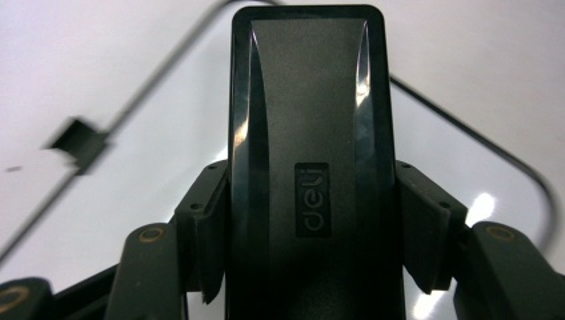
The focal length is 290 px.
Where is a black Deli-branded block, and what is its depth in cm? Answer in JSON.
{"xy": [315, 246], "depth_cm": 7.4}
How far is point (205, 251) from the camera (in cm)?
6.5
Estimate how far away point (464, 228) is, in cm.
6.1
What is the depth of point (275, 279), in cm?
7.4
